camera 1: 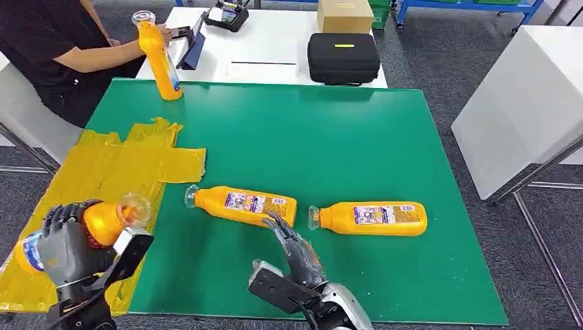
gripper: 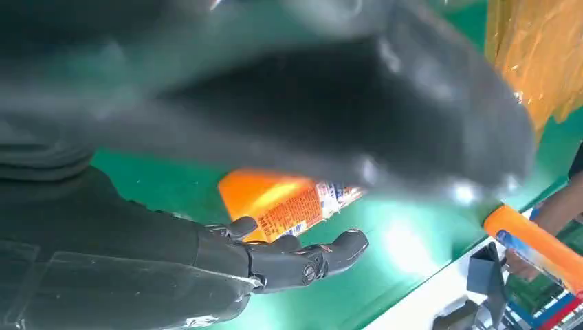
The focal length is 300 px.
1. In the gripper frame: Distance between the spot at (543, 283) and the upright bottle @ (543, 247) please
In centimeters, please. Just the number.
156.0
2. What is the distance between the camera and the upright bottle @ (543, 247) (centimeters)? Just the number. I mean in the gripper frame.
55.6
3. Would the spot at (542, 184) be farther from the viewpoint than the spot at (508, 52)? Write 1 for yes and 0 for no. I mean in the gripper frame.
1
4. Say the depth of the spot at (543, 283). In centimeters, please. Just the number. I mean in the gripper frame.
167.7
